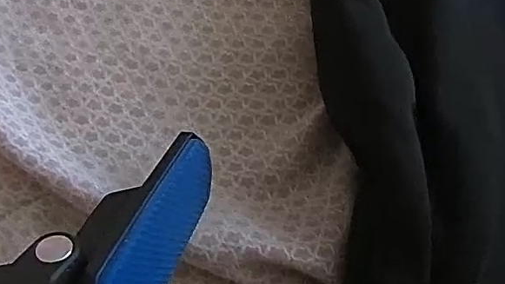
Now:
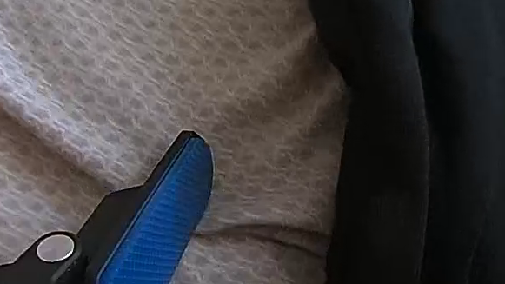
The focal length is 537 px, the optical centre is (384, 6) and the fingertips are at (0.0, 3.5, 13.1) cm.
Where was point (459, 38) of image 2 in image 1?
[460, 114]
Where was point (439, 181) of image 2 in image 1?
[442, 245]
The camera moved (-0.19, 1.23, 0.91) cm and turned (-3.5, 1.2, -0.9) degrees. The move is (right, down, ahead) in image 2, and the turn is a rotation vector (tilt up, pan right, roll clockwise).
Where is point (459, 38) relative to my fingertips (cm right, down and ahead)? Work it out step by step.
In image 1: (460, 114)
Lens distortion: small
Without the rotation = (460, 114) rotated by (3.5, -1.2, 0.9) degrees = (446, 81)
Parallax in y = 81 - 38 = 43 px
Pixels from centre = 81 - 6 = 75 px
Depth = (focal length × move down - pixels from centre × move ahead) / parallax = (537 × 1.23 - 75 × 0.91) / 43 = (660.51 - 68.25) / 43 = 592.26 / 43 = 13.8 cm
Right of the camera = (x - centre x) × depth / focal length = (459 - 384) × 13.8 / 537 = 1.9 cm
Down from the camera = (y - centre y) × depth / focal length = (38 - 6) × 13.8 / 537 = 0.8 cm
Offset = (right, down, depth) - fingertips = (1.9, 0.8, 13.8) - (0.0, 3.5, 13.1) = (1.9, -2.7, 0.7) cm
Between the fingers? no
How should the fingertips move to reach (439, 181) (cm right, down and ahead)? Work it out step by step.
In image 1: (442, 245)
Lens distortion: too large to triangulate
Depth by eye ≈ 12.2 cm
Right of the camera = (x - centre x) × depth / focal length = (439 - 384) × 12.2 / 537 = 1.2 cm
Down from the camera = (y - centre y) × depth / focal length = (181 - 6) × 12.2 / 537 = 4.0 cm
Offset = (right, down, depth) - fingertips = (1.2, 4.0, 12.2) - (0.0, 3.5, 13.1) = (1.2, 0.5, -0.9) cm
Between the fingers? yes
